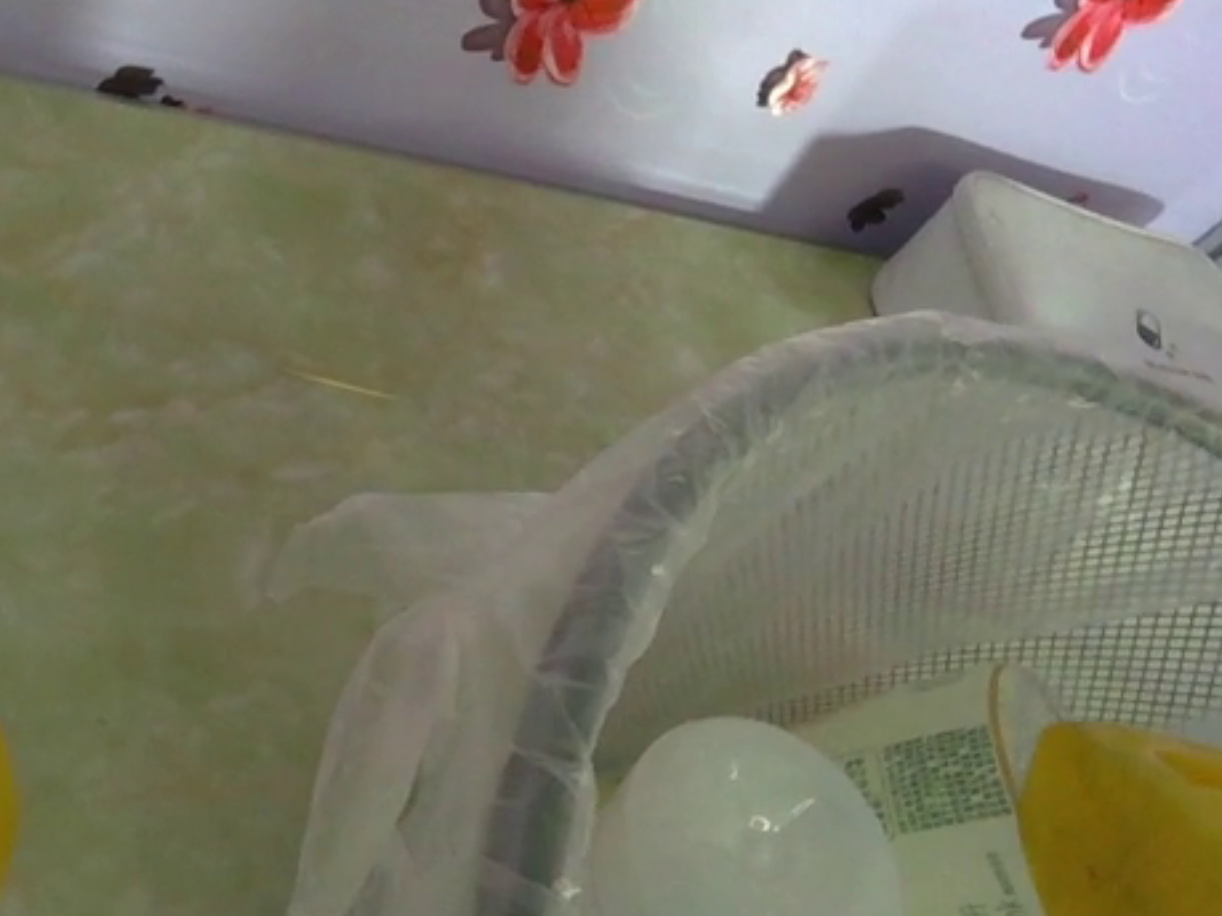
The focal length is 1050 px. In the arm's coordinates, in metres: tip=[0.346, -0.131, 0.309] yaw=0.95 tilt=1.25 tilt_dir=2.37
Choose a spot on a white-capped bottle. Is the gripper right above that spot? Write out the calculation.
White-capped bottle: at (744, 874)
Spot straight below the gripper: below the picture
Offset right in the picture: about 0.083 m
Offset up in the picture: about 0.016 m
Picture right, in the arm's axes = (cos(yaw), sin(yaw)) = (cos(0.95), sin(0.95)) = (0.582, 0.813)
Picture up, in the arm's axes = (-sin(yaw), cos(yaw)) = (-0.813, 0.582)
Move = offset right * picture right + offset up * picture up = 0.083 * (0.582, 0.813) + 0.016 * (-0.813, 0.582) = (0.035, 0.077) m
Goal = tip + move = (0.346, -0.131) + (0.035, 0.077) = (0.381, -0.054) m
Distance to move = sqrt(0.035^2 + 0.077^2) = 0.085 m
Lined up (within 0.02 m)? 0.085 >= 0.02, so no
